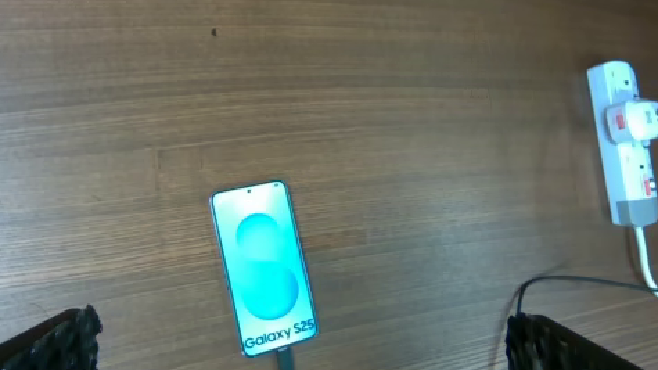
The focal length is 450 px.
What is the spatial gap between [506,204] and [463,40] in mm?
192

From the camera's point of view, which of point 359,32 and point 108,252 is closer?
point 108,252

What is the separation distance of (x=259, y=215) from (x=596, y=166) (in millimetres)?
432

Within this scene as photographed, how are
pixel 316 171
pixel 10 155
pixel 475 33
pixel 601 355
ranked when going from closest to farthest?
pixel 601 355 → pixel 10 155 → pixel 316 171 → pixel 475 33

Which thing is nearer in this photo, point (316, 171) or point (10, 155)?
point (10, 155)

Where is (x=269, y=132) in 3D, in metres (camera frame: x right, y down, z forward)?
(-0.056, -0.049, 0.419)

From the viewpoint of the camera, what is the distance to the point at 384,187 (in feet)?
1.499

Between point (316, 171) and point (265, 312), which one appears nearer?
point (265, 312)

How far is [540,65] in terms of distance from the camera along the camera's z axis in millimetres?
556

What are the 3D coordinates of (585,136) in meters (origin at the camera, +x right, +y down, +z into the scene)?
(0.319, -0.061, 0.568)

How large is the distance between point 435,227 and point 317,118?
16.7 cm

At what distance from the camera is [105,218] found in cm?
36.1

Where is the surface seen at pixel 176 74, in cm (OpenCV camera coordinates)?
(-13.6, -9.9, 39.4)

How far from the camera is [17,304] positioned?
33.1 centimetres

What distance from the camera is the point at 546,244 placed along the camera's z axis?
1.721 feet

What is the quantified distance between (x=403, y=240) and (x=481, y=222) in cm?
9.8

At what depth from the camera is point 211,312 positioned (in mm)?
382

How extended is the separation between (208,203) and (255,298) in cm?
9.3

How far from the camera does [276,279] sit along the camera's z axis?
0.398m

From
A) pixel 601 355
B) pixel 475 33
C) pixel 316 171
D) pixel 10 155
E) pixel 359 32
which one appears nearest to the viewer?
pixel 601 355

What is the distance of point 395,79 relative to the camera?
18.78 inches

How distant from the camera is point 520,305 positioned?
0.498 m

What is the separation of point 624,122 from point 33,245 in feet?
2.022
